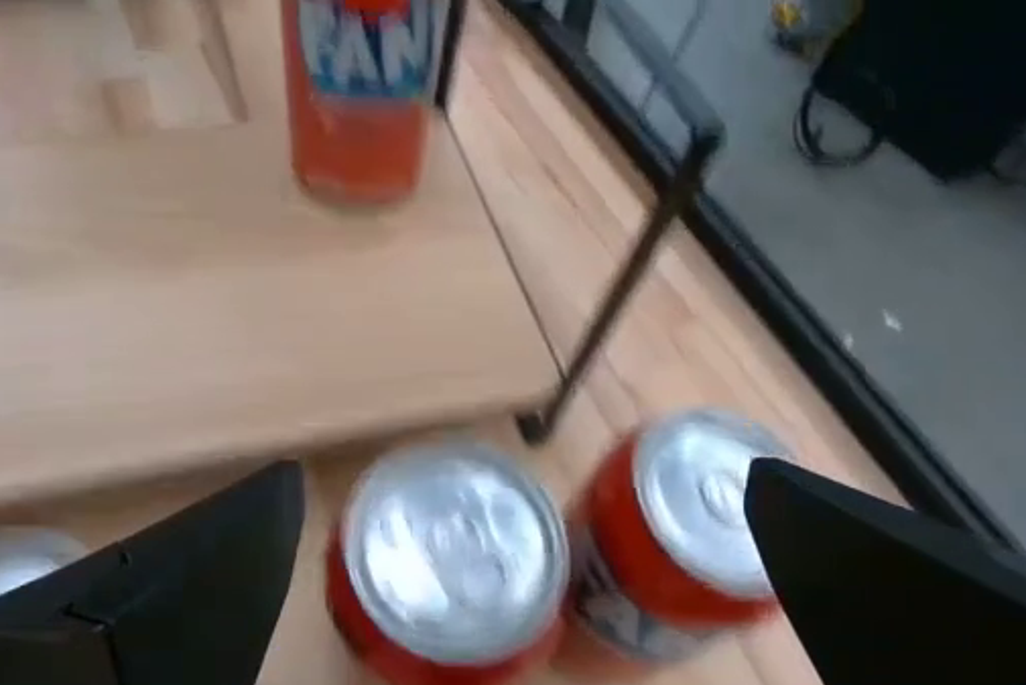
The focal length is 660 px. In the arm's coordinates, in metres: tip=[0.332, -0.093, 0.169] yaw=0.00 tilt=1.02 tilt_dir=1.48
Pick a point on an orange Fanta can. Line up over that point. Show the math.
Orange Fanta can: pixel (360, 41)
Going straight down, the gripper lands at: (485, 584)
Error right in the image ≈ -0.049 m
Error up in the image ≈ 0.193 m
Image right, in the arm's axes = (cos(yaw), sin(yaw)) = (cos(0.00), sin(0.00)) = (1.000, 0.000)
Image up, in the arm's axes = (-sin(yaw), cos(yaw)) = (0.000, 1.000)
Move = error right · image right + error up · image up = -0.049 · (1.000, 0.000) + 0.193 · (0.000, 1.000) = (-0.049, 0.193) m
New position = tip + move = (0.332, -0.093) + (-0.049, 0.193) = (0.283, 0.100) m
Distance to move = √((-0.049)² + 0.193²) = 0.199 m
Lined up before the move (within 0.02 m)? 0.199 ≥ 0.02, so no
